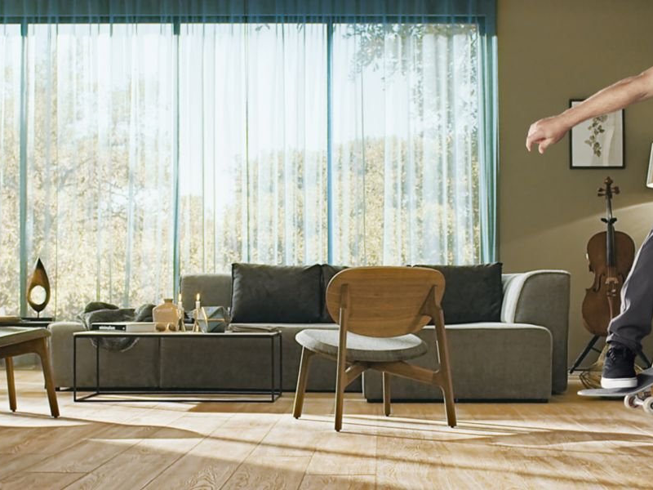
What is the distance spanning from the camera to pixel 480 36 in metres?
7.89

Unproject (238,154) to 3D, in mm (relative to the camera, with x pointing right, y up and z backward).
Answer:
(-622, 641, -7903)

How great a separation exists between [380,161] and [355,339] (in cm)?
303

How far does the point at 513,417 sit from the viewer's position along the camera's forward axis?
5044 millimetres

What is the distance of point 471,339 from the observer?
566 centimetres

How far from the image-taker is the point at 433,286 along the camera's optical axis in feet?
15.3

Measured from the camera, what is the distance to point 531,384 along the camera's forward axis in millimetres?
5666

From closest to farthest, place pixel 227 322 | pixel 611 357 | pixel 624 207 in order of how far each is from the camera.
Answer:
1. pixel 611 357
2. pixel 227 322
3. pixel 624 207

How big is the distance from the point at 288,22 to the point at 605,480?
17.2 ft

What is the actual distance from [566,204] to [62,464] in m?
4.99

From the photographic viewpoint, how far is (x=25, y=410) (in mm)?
5355

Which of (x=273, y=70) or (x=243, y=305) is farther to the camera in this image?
(x=273, y=70)

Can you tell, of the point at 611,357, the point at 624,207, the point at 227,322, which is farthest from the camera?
the point at 624,207

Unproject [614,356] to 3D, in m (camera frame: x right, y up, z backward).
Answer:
(0.75, -0.29, -2.88)

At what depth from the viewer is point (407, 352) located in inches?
189

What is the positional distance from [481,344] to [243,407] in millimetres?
1249

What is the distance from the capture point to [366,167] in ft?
25.8

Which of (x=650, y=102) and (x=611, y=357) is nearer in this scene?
(x=611, y=357)

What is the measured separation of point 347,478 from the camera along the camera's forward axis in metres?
3.40

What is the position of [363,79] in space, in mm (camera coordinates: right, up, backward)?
(265, 1173, -7879)

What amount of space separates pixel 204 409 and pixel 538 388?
1.70 metres

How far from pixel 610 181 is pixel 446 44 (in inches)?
67.3

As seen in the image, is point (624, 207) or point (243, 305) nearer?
point (243, 305)
